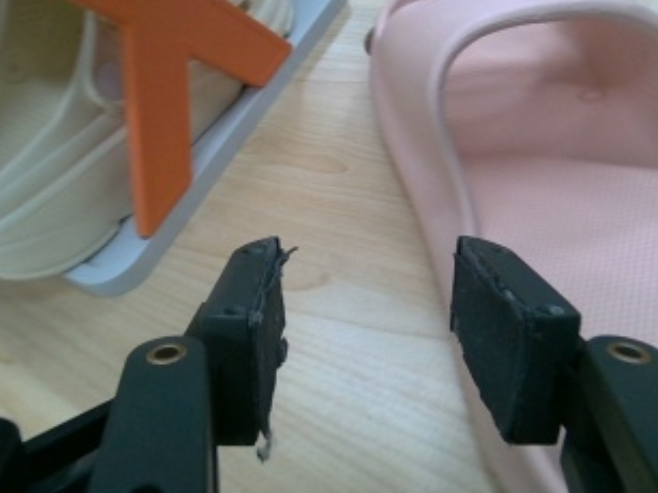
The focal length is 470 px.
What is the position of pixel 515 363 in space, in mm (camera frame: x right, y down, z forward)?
(30, 19, 74)

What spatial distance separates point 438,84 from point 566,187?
0.078 meters

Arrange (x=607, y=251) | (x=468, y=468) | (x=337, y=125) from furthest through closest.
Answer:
(x=337, y=125) → (x=607, y=251) → (x=468, y=468)

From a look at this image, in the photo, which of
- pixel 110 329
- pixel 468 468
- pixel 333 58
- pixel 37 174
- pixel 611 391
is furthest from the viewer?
pixel 333 58

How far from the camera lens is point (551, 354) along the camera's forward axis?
7.2 cm

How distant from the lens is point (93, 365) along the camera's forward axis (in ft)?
0.665

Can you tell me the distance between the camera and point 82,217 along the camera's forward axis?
0.683 ft

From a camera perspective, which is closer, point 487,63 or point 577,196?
point 577,196

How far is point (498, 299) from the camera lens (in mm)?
79

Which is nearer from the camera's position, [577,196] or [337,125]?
[577,196]

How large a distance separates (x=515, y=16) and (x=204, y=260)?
0.524 ft

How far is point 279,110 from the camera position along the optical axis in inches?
10.57

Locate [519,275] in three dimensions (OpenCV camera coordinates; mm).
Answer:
(34, 5, 83)

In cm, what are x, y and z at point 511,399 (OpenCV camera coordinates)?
(3.0, 2.5, 7.6)

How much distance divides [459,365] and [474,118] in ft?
0.372

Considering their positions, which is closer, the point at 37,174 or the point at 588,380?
the point at 588,380

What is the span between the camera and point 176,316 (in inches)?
8.14

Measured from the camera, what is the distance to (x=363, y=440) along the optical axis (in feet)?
0.525

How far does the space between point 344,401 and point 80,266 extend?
14.1 cm

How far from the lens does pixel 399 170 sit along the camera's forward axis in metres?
0.220

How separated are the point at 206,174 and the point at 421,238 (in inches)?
4.55

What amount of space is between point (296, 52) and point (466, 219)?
17.0cm

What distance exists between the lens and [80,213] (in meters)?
0.207
